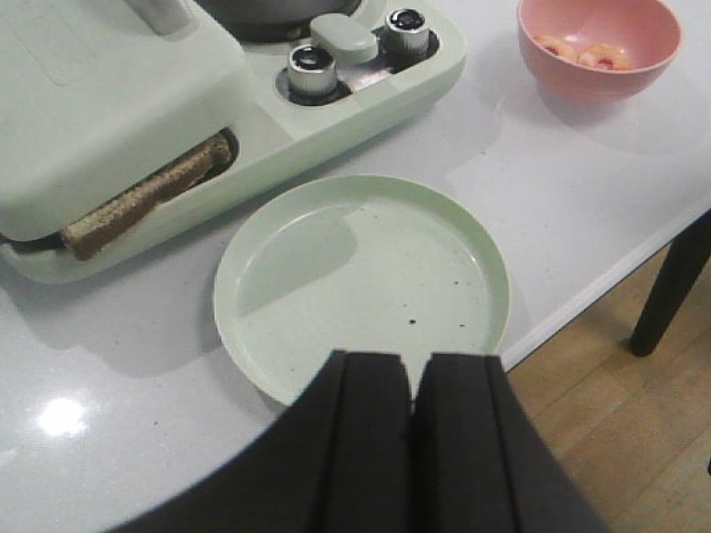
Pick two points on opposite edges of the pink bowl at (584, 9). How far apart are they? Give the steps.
Physical span ≈ 13.0 cm
Edge pixels: (519, 39), (681, 39)
Span in the image = 681 - 519 = 162 px
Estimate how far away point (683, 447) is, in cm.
120.7
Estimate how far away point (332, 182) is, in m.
0.459
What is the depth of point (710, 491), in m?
1.164
